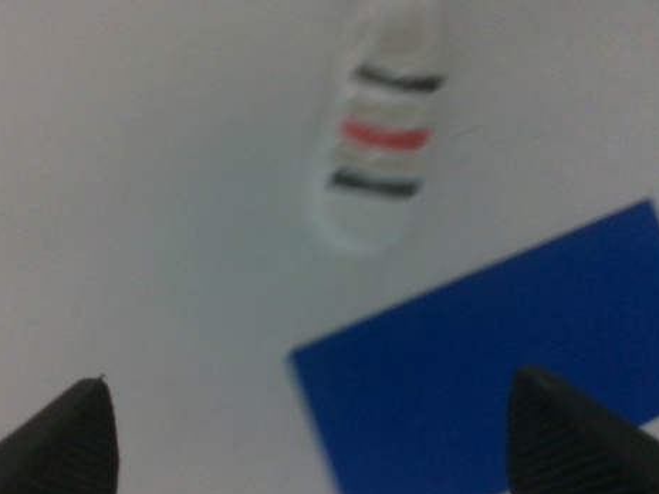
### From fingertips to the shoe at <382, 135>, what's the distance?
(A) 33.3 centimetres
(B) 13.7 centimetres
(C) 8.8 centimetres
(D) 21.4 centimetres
D

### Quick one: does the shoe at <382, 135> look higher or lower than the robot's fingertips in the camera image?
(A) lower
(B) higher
B

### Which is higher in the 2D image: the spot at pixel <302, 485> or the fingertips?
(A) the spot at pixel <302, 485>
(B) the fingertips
B

